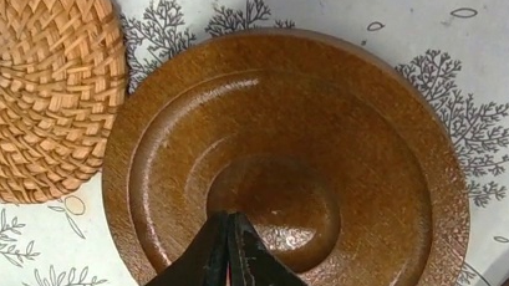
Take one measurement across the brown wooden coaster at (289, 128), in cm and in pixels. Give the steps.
Real size ≈ 10.1 cm
Edges: (108, 147), (463, 180)
Apparent size = √((463 - 108)² + (180 - 147)²) = 357 px
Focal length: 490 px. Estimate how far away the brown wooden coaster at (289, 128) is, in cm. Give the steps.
Distance from the camera = focal length × real size / apparent size = 490 × 10.1 / 357 = 13.9 cm
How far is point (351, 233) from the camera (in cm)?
14.1
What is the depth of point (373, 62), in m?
0.12
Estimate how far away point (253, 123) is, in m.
0.14
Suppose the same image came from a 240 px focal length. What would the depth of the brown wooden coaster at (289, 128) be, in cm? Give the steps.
Distance from the camera = focal length × real size / apparent size = 240 × 10.1 / 357 = 6.8 cm
